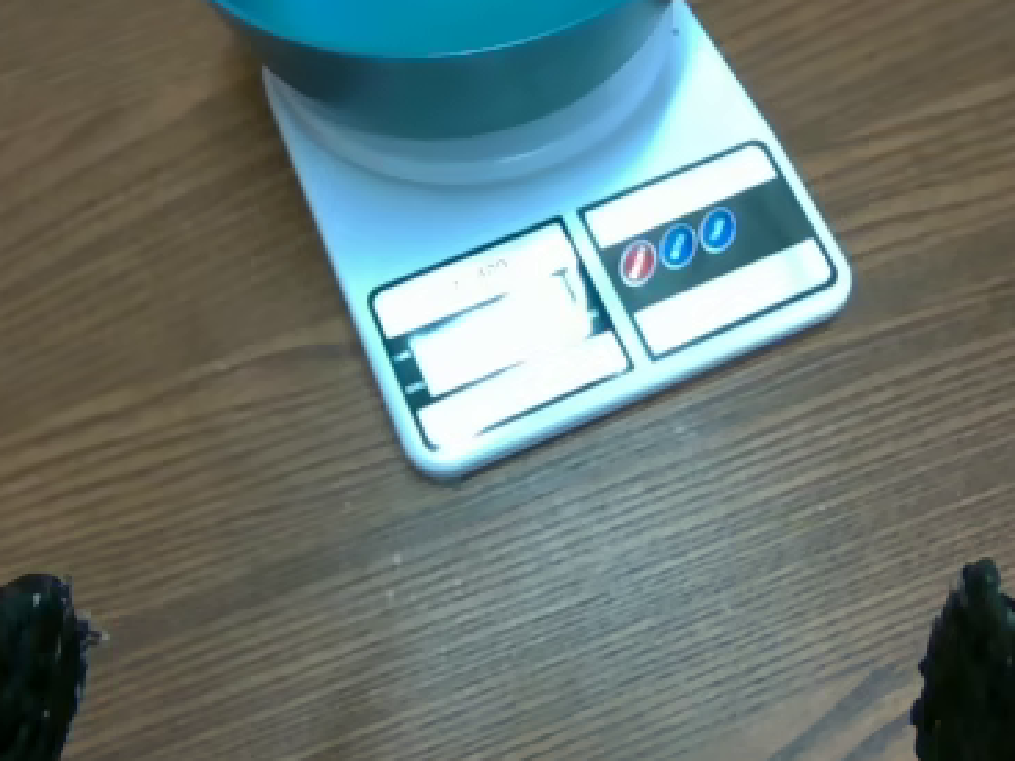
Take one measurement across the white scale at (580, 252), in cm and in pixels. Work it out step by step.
Physical size ≈ 15.2 cm
Edge pixels: (341, 285), (763, 116)
Size in the image = √((763 - 341)² + (285 - 116)²) = 455 px
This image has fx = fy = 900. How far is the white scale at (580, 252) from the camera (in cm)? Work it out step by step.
Depth = focal length · physical size / size in the image = 900 · 15.2 / 455 = 30.1 cm
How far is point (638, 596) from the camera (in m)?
0.26
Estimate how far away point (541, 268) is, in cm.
28.5
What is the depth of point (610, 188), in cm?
29.4
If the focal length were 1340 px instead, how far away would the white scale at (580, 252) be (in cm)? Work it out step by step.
Depth = focal length · physical size / size in the image = 1340 · 15.2 / 455 = 44.8 cm
